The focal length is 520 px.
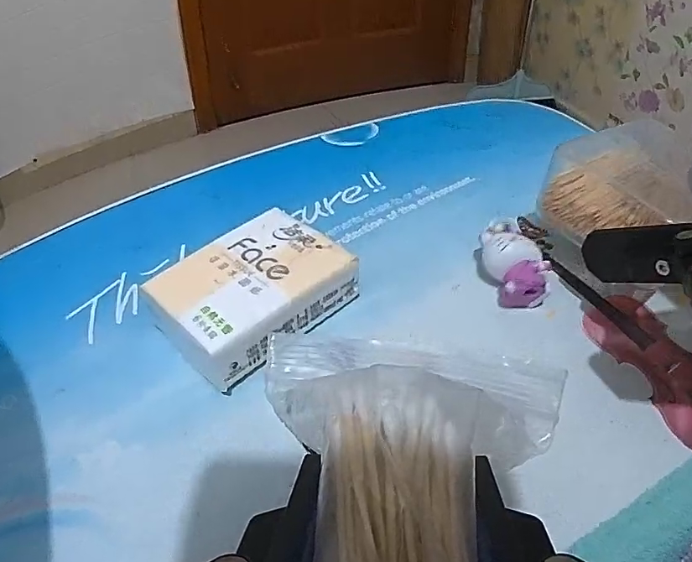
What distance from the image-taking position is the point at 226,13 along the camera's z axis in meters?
1.263

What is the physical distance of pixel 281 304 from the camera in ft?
0.528

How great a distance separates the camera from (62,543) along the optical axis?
4.85 inches

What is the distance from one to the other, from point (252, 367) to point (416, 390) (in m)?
0.057

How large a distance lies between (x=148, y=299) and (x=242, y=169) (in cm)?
11.9

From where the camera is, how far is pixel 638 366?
161mm

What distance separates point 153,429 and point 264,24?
1420mm

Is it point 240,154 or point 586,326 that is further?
point 240,154

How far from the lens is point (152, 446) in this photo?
5.83 inches

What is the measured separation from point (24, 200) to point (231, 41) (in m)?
0.748

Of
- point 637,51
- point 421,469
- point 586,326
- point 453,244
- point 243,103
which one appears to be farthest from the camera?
point 243,103

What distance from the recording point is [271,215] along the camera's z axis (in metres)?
0.196

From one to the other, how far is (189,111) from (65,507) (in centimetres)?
146.3

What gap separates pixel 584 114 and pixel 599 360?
1407 mm

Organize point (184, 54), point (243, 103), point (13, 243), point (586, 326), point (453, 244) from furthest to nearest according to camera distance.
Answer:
point (243, 103), point (184, 54), point (13, 243), point (453, 244), point (586, 326)

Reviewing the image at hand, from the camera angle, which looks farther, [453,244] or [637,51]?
[637,51]

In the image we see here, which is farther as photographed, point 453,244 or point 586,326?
point 453,244

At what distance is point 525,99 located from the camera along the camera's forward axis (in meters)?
1.292

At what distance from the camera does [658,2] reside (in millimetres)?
947

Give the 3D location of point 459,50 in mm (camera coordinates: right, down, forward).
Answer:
(369, -801, 1622)

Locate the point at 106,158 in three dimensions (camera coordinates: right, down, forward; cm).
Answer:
(-70.7, -37.4, 138.1)

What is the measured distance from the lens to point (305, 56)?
1.447 m

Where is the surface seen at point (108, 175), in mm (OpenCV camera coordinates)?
(-679, -312, 1346)
